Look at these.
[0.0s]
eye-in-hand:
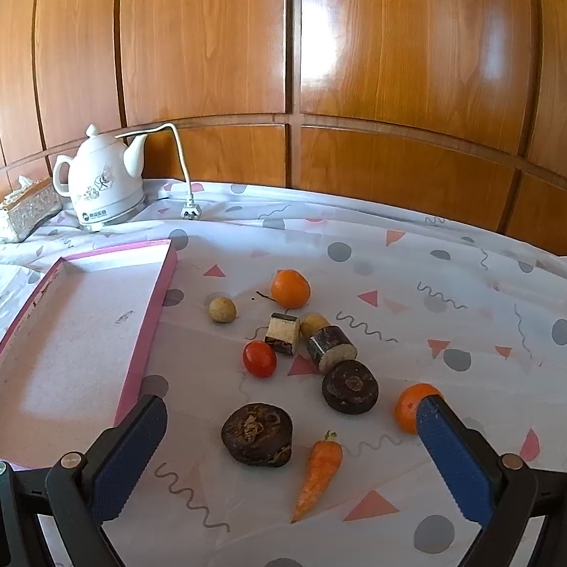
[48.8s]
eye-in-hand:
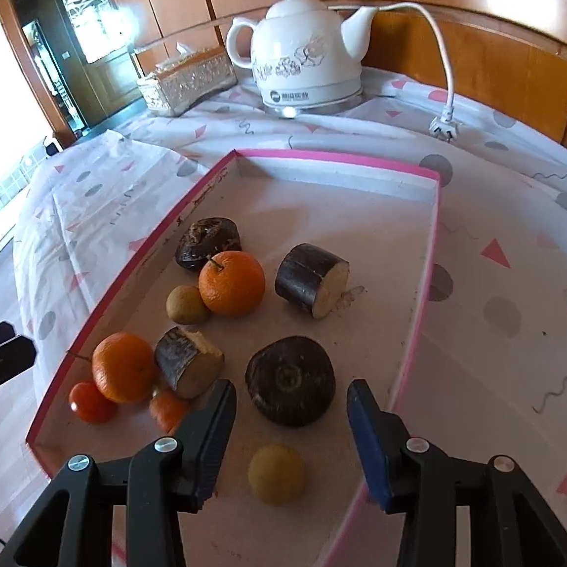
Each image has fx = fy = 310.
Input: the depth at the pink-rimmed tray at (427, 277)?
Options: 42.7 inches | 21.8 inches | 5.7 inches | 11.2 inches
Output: 5.7 inches
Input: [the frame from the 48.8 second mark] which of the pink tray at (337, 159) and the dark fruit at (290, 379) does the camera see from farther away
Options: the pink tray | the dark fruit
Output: the pink tray
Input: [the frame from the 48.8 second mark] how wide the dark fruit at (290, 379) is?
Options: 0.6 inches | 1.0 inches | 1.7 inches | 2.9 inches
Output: 1.7 inches
